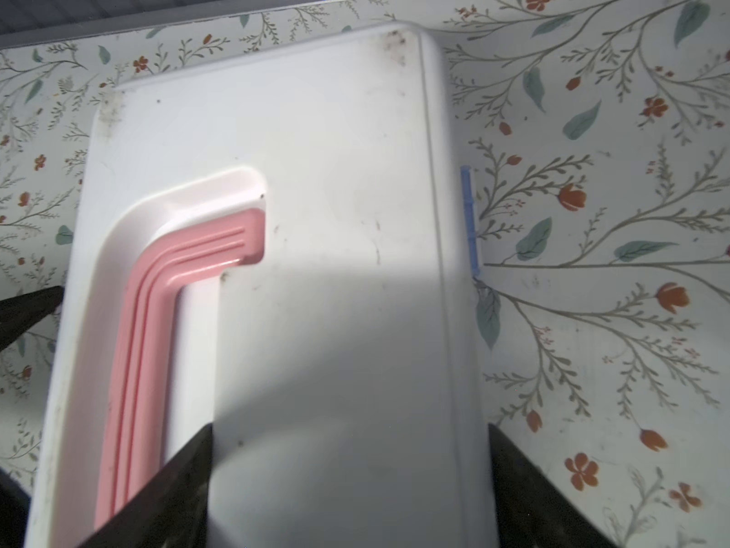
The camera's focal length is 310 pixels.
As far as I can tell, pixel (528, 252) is 201 mm from the camera.
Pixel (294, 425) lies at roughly 81 mm from the camera.
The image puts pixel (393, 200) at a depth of 88 mm.
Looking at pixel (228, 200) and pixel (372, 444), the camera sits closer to pixel (372, 444).
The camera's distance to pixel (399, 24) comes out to 98 mm.
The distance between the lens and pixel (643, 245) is 189 mm.
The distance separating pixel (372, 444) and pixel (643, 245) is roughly 205 mm.
